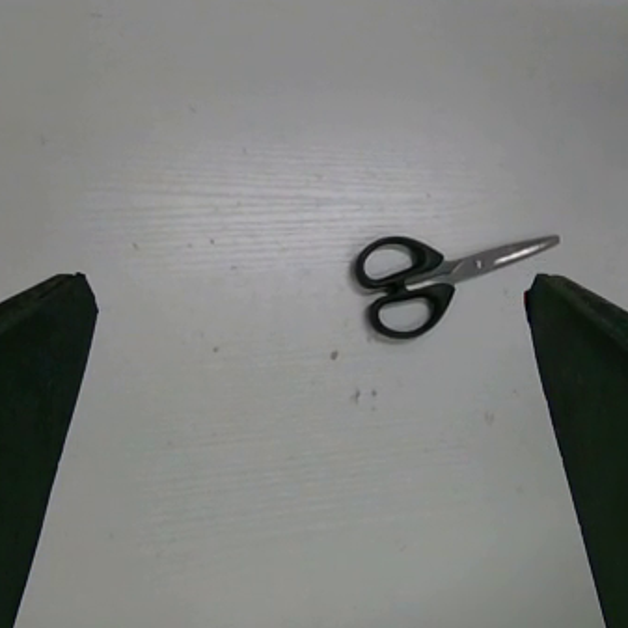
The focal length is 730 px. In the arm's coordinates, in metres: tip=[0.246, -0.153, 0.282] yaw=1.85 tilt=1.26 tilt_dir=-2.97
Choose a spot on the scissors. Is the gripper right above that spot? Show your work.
Scissors: at (427, 282)
Going straight down, the gripper lands at: (161, 404)
Error right in the image ≈ 0.159 m
Error up in the image ≈ 0.079 m
Image right, in the arm's axes = (cos(yaw), sin(yaw)) = (cos(1.85), sin(1.85)) = (-0.276, 0.961)
Image up, in the arm's axes = (-sin(yaw), cos(yaw)) = (-0.961, -0.276)
Move = error right × image right + error up × image up = 0.159 × (-0.276, 0.961) + 0.079 × (-0.961, -0.276) = (-0.120, 0.131) m
New position = tip + move = (0.246, -0.153) + (-0.120, 0.131) = (0.126, -0.022) m
Distance to move = √((-0.120)² + 0.131²) = 0.178 m
Lined up (within 0.02 m)? 0.178 ≥ 0.02, so no
